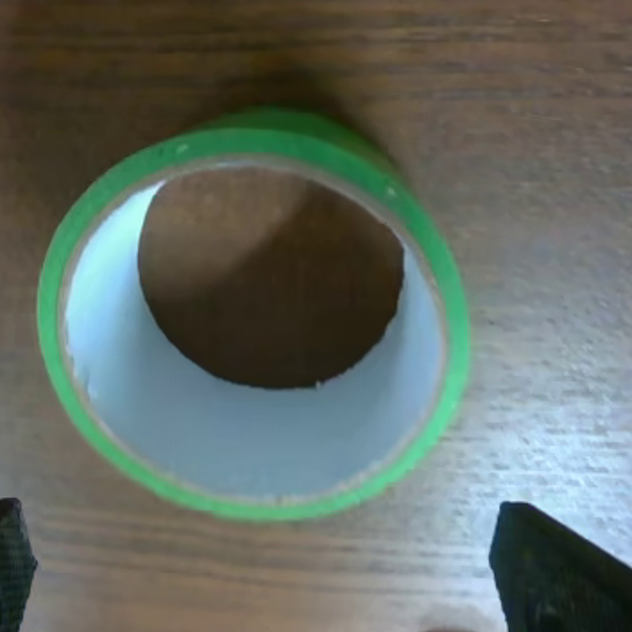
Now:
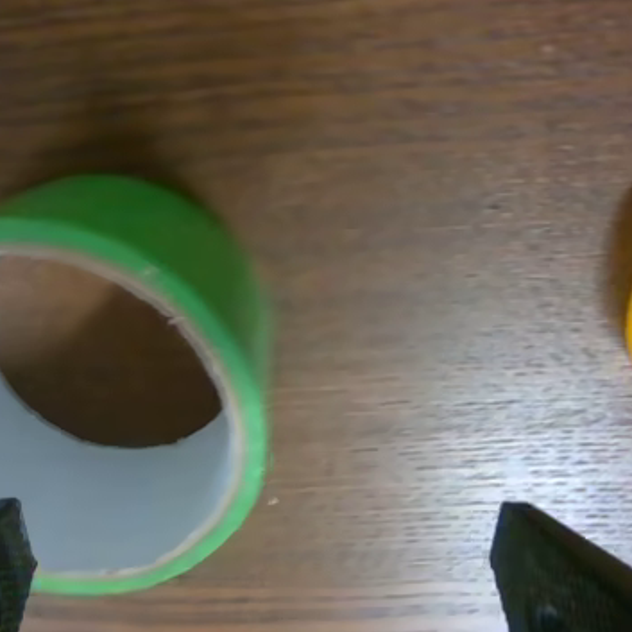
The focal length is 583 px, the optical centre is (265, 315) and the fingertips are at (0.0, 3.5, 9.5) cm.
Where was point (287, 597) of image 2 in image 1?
[392, 549]
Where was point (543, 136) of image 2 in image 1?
out of view
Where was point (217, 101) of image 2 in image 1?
[416, 40]
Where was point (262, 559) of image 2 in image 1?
[379, 509]
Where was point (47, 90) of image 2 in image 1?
[246, 17]
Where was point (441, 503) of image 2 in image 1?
[564, 468]
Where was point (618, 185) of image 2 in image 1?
out of view
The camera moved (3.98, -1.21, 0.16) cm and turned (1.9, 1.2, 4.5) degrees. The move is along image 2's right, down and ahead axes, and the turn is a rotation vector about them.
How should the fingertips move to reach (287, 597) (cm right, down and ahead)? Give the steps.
Match in image 1: (392, 549)
Lens distortion: small
Without the rotation = (392, 549) rotated by (-1.9, -1.2, -4.5) degrees = (400, 560)
Parallax in x = 400 − 287 = 113 px
Pixels from centre = 400 − 265 = 135 px
Depth = (focal length × move right − pixels from centre × move ahead) ÷ parallax = (583 × 3.98 − 135 × 0.16) ÷ 113 = (2320.34 − 21.6) ÷ 113 = 2298.74 ÷ 113 = 20.3 cm
Right of the camera = (x − centre x) × depth ÷ focal length = (287 − 265) × 20.3 ÷ 583 = 0.8 cm
Down from the camera = (y − centre y) × depth ÷ focal length = (597 − 315) × 20.3 ÷ 583 = 9.8 cm
Offset = (right, down, depth) − fingertips = (0.8, 9.8, 20.3) − (0.0, 3.5, 9.5) = (0.8, 6.3, 10.8) cm
Between the fingers? no
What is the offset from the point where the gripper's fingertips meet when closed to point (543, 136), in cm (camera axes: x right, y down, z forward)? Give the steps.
Match in image 1: out of view, so can't triangulate
Depth ≈ 14.0 cm
Right of the camera = (x − centre x) × depth ÷ focal length = (543 − 265) × 14.0 ÷ 583 = 6.7 cm
Down from the camera = (y − centre y) × depth ÷ focal length = (136 − 315) × 14.0 ÷ 583 = -4.3 cm
Offset = (right, down, depth) − fingertips = (6.7, -4.3, 14.0) − (0.0, 3.5, 9.5) = (6.7, -7.8, 4.5) cm
Between the fingers? no
